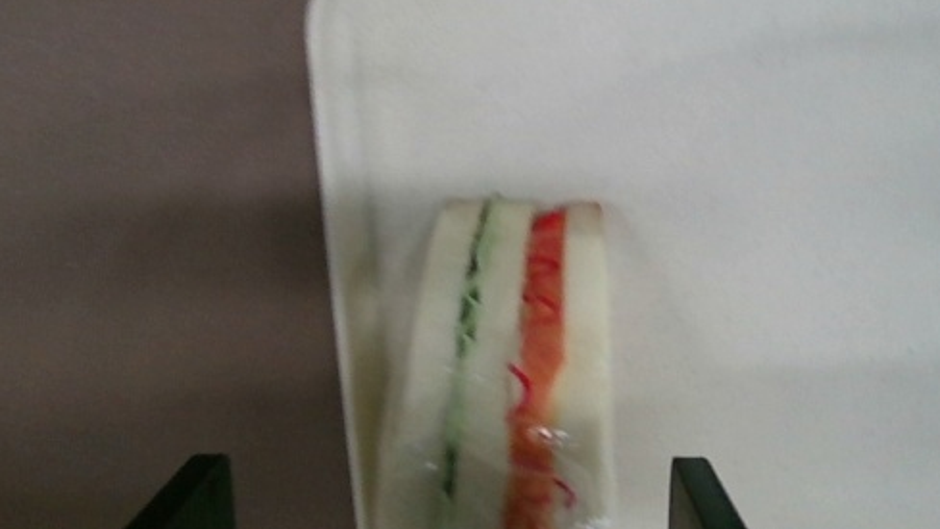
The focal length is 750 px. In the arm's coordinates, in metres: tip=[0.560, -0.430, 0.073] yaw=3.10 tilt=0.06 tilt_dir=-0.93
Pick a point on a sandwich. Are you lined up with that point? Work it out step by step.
Sandwich: pixel (504, 431)
Spot straight below the gripper: (461, 449)
Gap right in the picture ≈ 0.010 m
Gap up in the picture ≈ 0.003 m
Picture right, in the arm's axes = (cos(yaw), sin(yaw)) = (cos(3.10), sin(3.10)) = (-0.999, 0.042)
Picture up, in the arm's axes = (-sin(yaw), cos(yaw)) = (-0.042, -0.999)
Move = gap right × picture right + gap up × picture up = 0.010 × (-0.999, 0.042) + 0.003 × (-0.042, -0.999) = (-0.010, -0.003) m
New position = tip + move = (0.560, -0.430) + (-0.010, -0.003) = (0.550, -0.433) m
Length of the move = √((-0.010)² + (-0.003)²) = 0.010 m
Lined up (within 0.02 m)? 0.010 < 0.02, so yes
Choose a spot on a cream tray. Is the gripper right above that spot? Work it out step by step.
Cream tray: pixel (816, 143)
Spot straight below the gripper: (461, 449)
Gap right in the picture ≈ 0.101 m
Gap up in the picture ≈ 0.069 m
Picture right, in the arm's axes = (cos(yaw), sin(yaw)) = (cos(3.10), sin(3.10)) = (-0.999, 0.042)
Picture up, in the arm's axes = (-sin(yaw), cos(yaw)) = (-0.042, -0.999)
Move = gap right × picture right + gap up × picture up = 0.101 × (-0.999, 0.042) + 0.069 × (-0.042, -0.999) = (-0.104, -0.065) m
New position = tip + move = (0.560, -0.430) + (-0.104, -0.065) = (0.456, -0.495) m
Length of the move = √((-0.104)² + (-0.065)²) = 0.123 m
Lined up (within 0.02 m)? 0.123 ≥ 0.02, so no
